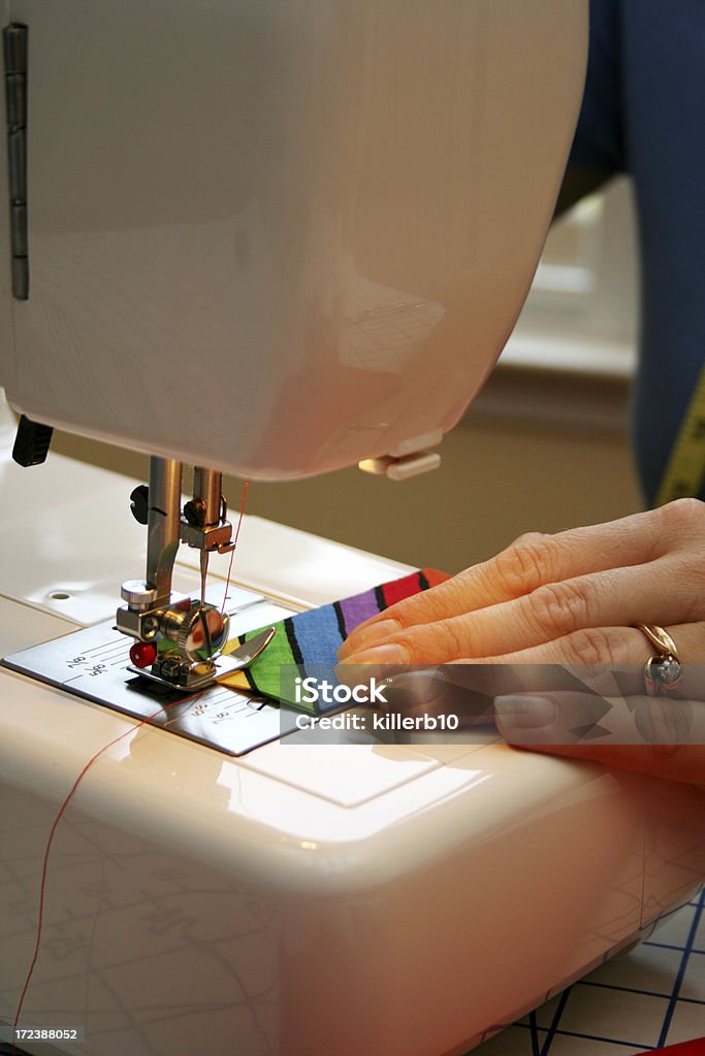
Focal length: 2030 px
Query: Give the depth of the gold ring relative to the camera. Give it in mm.
Result: roughly 417 mm
